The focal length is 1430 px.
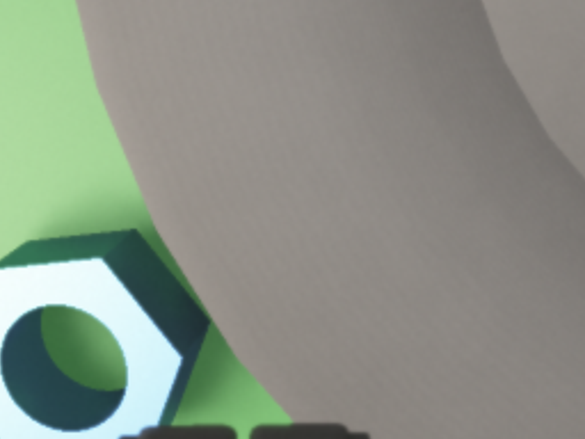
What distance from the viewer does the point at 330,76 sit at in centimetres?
19.8

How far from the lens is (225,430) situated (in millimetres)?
131

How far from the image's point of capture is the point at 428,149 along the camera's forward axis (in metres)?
0.20

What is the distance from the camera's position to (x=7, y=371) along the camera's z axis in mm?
216

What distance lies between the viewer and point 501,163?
20.1 cm

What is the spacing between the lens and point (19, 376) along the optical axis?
0.719 feet

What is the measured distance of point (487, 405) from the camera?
0.20m

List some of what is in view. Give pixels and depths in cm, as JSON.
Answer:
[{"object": "nut", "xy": [26, 371], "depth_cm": 22.2}]

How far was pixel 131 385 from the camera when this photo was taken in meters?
0.21
